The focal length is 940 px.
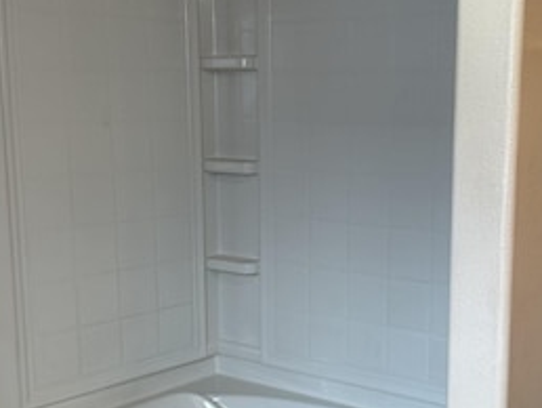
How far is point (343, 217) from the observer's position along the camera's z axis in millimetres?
2847

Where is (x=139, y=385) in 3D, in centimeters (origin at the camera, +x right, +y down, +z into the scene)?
(-42, 58, 302)

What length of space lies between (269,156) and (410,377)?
0.83 meters

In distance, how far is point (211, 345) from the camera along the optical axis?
3.25 m

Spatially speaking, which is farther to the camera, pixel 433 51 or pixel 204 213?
pixel 204 213

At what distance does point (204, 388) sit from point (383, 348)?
0.67 m

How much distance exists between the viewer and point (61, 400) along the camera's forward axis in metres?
2.82

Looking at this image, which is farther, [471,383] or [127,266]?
[127,266]

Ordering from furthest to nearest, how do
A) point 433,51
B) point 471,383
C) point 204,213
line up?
point 204,213 > point 433,51 > point 471,383

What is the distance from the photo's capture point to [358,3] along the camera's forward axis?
8.98 feet

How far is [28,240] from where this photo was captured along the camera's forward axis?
2701 mm

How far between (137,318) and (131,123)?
62 cm

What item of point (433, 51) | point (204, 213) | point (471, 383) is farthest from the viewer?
point (204, 213)

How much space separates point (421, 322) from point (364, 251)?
0.28m

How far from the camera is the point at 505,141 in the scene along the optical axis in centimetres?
149

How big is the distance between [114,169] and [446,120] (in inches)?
40.2

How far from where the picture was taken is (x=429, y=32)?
2.59m

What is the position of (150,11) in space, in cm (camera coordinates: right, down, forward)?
(-37, -59, 297)

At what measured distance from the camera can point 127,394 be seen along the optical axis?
9.78 feet

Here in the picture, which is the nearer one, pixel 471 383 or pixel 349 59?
pixel 471 383

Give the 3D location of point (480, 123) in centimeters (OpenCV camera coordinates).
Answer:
(34, -13, 151)

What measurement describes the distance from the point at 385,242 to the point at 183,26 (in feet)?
3.21

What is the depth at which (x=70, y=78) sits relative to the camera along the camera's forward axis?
277 centimetres
